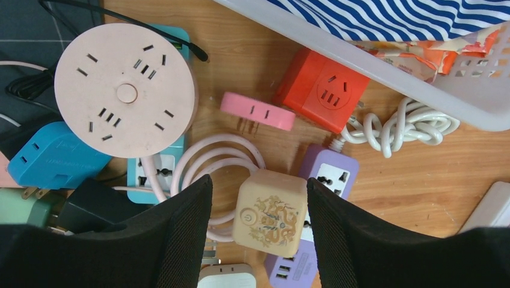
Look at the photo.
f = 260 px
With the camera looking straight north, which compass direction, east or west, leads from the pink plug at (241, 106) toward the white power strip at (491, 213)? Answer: east
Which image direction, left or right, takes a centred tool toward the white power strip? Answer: right
